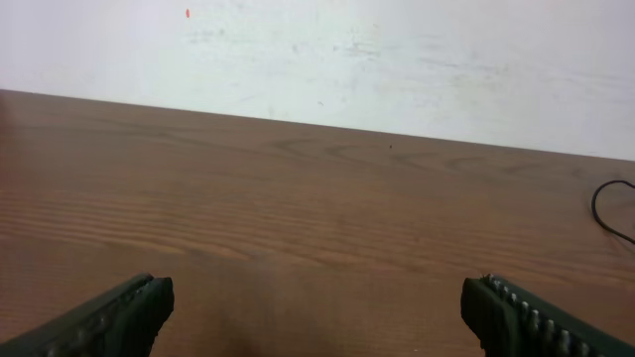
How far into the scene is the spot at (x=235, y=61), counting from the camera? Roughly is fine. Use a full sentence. The spot at (x=235, y=61) appears at a camera distance of 547 mm.
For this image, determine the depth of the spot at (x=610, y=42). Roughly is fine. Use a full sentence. Relative to the camera, the spot at (x=610, y=42) sits at a depth of 550 mm.
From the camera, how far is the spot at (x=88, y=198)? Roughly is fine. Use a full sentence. The distance between the camera and the spot at (x=88, y=198) comes out to 363 mm.
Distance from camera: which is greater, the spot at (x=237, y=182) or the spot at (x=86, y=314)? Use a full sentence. Ranking the spot at (x=237, y=182) and the spot at (x=86, y=314) by depth, the farther comes out as the spot at (x=237, y=182).
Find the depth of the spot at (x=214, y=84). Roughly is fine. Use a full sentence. The camera sees the spot at (x=214, y=84) at a depth of 566 mm.
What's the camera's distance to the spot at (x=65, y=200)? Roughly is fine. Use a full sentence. The camera sees the spot at (x=65, y=200) at a depth of 355 mm.
